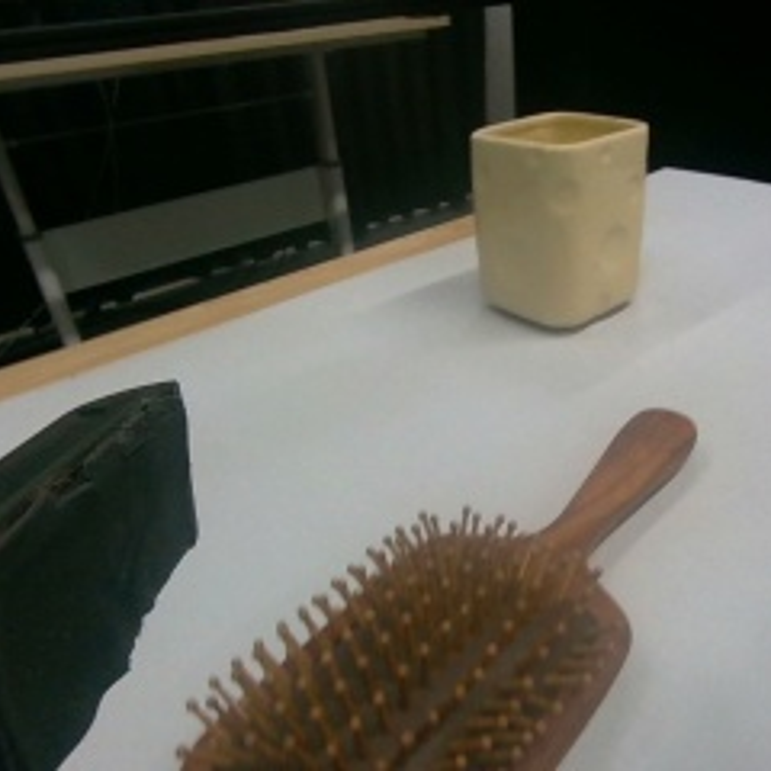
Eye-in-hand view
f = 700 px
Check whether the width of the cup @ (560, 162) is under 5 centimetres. no
